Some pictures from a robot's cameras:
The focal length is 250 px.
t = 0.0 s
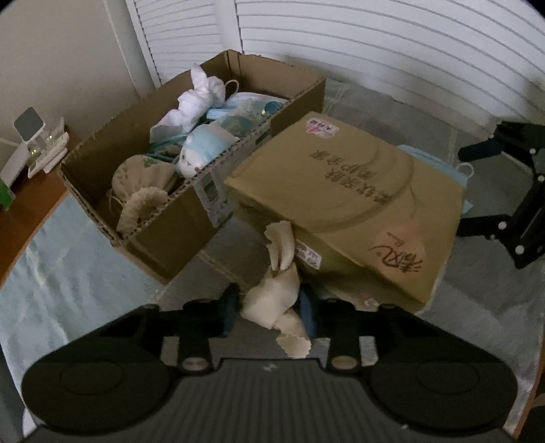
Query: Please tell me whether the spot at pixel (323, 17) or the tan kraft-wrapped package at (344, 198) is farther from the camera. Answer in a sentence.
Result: The spot at pixel (323, 17) is the more distant one.
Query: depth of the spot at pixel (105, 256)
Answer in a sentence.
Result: I'd estimate 19.5 centimetres.
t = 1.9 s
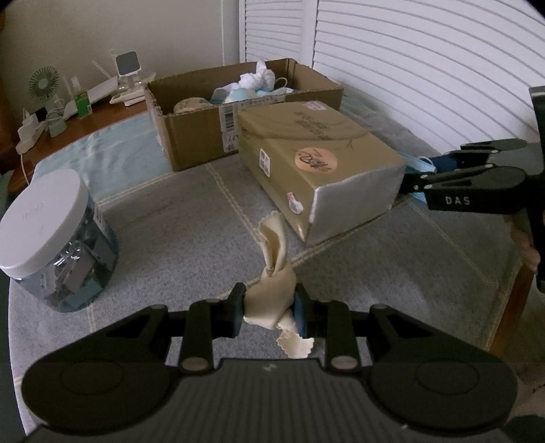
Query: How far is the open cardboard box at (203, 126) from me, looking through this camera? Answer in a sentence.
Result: The camera is 22.8 centimetres from the open cardboard box at (203, 126).
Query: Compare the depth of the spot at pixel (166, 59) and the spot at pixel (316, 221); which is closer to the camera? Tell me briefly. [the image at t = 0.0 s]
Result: The spot at pixel (316, 221), I think.
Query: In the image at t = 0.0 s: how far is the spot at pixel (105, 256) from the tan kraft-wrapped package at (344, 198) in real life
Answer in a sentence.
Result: My estimate is 20.3 centimetres.
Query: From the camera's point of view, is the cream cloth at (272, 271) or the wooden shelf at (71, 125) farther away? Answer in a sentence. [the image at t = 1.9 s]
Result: The wooden shelf is further.
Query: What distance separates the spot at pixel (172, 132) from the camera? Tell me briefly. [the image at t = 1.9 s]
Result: About 21.7 centimetres from the camera.
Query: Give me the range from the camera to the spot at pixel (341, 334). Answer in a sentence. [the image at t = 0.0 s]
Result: It's roughly 7.4 centimetres from the lens.
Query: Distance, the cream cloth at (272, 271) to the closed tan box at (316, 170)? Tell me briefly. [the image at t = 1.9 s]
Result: Roughly 7.1 centimetres in a straight line.
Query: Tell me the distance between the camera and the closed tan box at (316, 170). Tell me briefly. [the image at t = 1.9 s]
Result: Estimated at 15.9 centimetres.
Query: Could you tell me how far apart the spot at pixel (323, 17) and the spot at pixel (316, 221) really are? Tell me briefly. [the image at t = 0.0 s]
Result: Looks like 32.6 centimetres.
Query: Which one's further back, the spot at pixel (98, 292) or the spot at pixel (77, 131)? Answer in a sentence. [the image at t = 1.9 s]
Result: The spot at pixel (77, 131) is further away.
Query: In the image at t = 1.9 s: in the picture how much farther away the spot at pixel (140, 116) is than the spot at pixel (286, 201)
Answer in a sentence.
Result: I'd say 15.8 centimetres.
